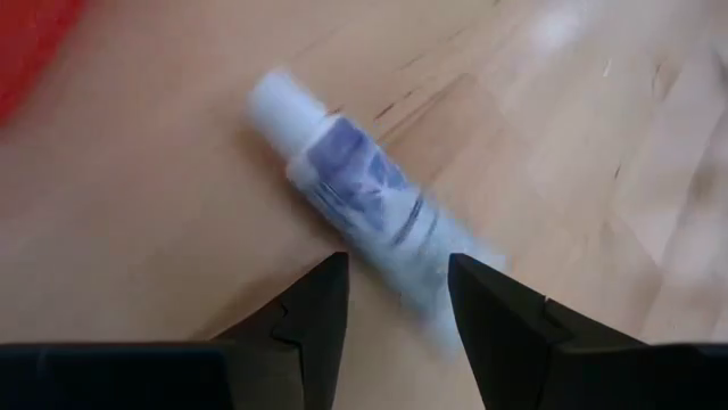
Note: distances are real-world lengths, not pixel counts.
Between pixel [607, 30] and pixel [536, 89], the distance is 78 millimeters.
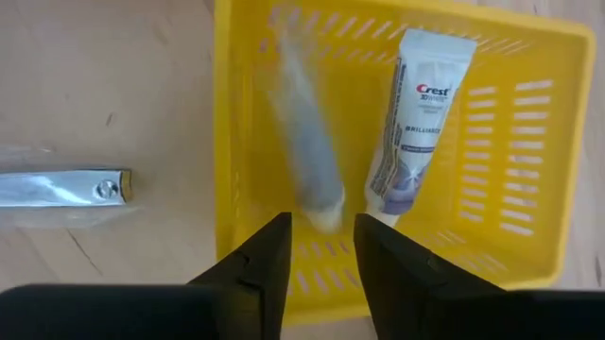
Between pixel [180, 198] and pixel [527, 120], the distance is 168 millimeters.
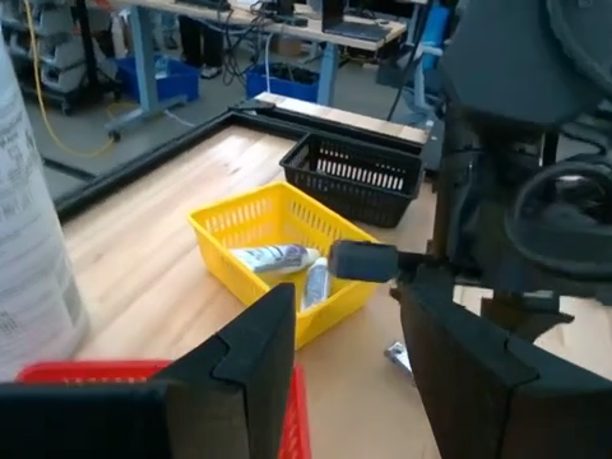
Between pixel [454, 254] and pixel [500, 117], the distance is 85 millimeters.
